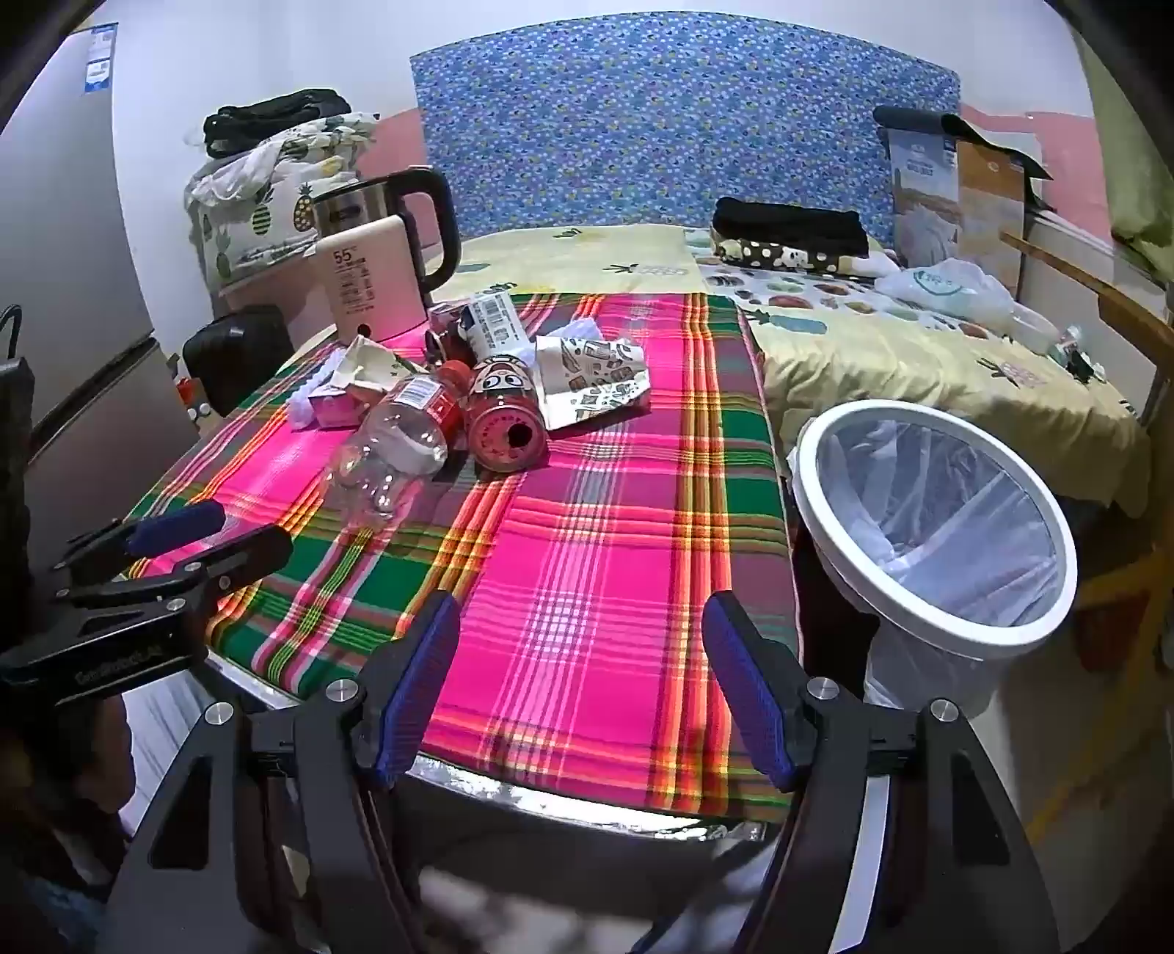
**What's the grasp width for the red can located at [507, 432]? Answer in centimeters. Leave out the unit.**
4.4

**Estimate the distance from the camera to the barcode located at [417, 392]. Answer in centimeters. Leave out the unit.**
27.1

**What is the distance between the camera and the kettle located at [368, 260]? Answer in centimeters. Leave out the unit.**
46.8

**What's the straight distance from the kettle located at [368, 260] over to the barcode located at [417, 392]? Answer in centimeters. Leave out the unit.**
33.4

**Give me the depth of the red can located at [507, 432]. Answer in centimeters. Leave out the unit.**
27.5

